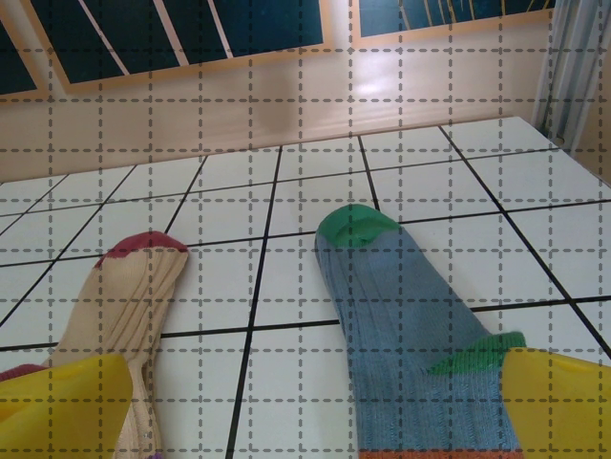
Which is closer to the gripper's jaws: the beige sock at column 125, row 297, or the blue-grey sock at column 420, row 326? the blue-grey sock
